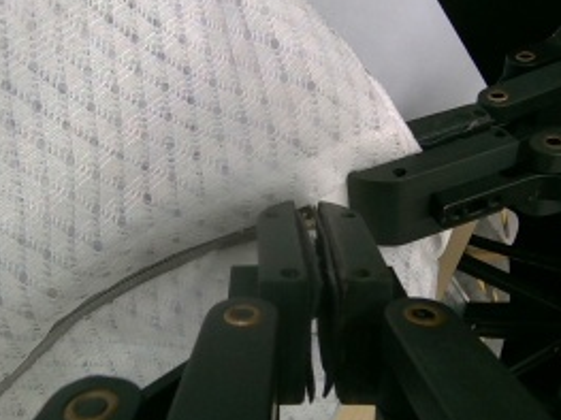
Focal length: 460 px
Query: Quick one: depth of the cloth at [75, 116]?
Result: Depth: 12.2cm.
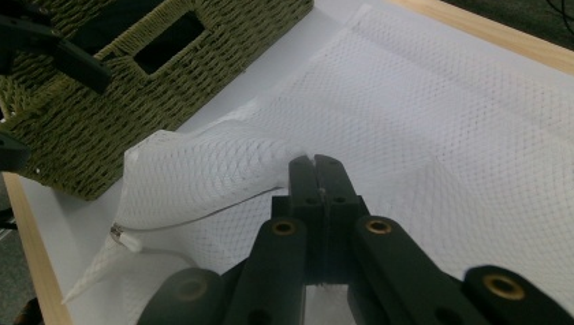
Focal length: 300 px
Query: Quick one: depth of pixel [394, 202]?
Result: Depth: 26.3cm.
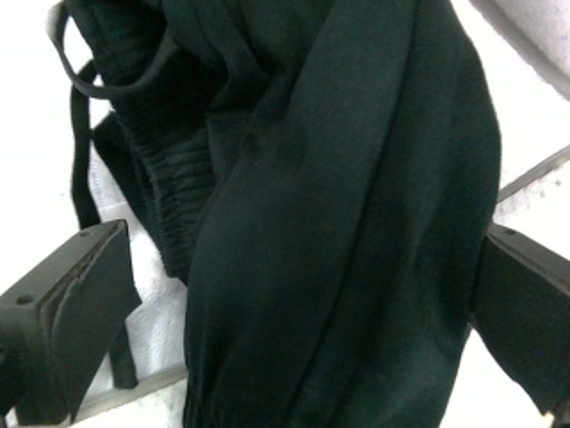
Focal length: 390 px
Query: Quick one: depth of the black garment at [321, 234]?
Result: Depth: 7.0cm.
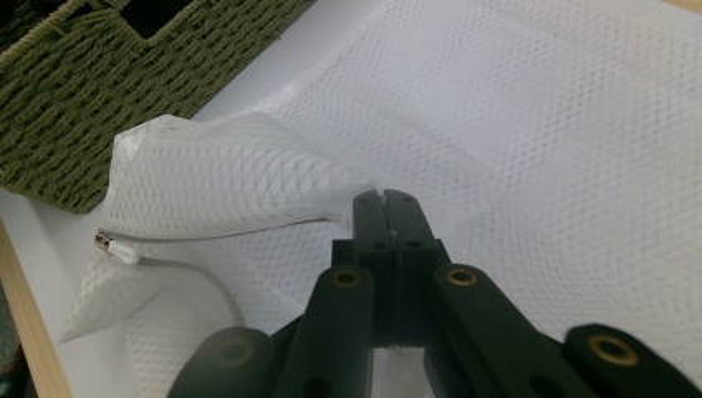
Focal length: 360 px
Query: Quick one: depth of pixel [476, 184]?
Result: Depth: 24.2cm.
